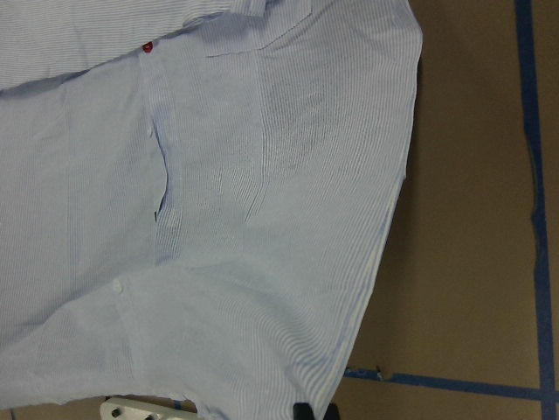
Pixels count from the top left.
Query: Measure the surface at (261, 168) to the surface at (348, 98), straight line. Reply in plain English.
Result: Roughly 10.2 cm in a straight line.
Query: how far is the surface at (13, 25) from the surface at (175, 68) in real life
Reply in plain English.
Result: 27.2 cm or so.
Query: Farther one, the surface at (93, 172) or the surface at (348, 98)? Reply in plain English.
Result: The surface at (93, 172) is the more distant one.
Query: Is the surface at (55, 346) located more distant from the camera compared to the surface at (13, 25)?
Result: No.
